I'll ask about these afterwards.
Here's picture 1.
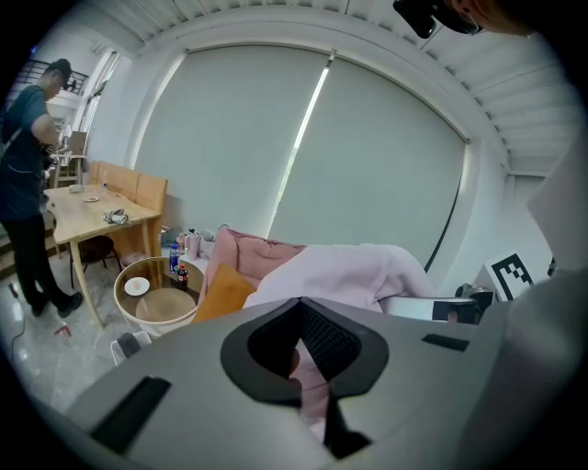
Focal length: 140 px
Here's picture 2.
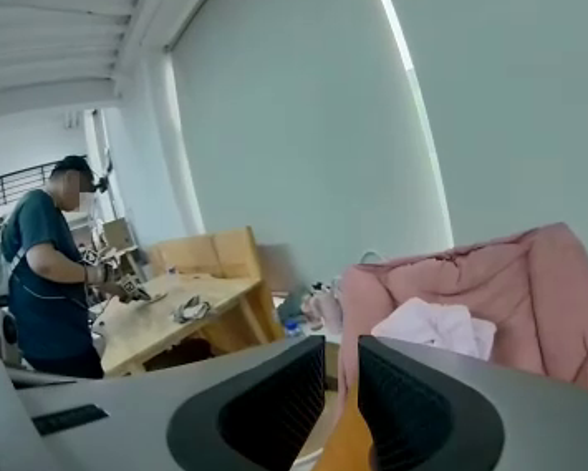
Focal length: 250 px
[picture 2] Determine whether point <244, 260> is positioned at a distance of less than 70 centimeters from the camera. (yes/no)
No.
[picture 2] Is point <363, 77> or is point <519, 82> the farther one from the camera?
point <363, 77>
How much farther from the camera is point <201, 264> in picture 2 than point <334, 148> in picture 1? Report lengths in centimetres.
81.2
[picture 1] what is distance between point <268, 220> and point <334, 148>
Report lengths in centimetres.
76.8
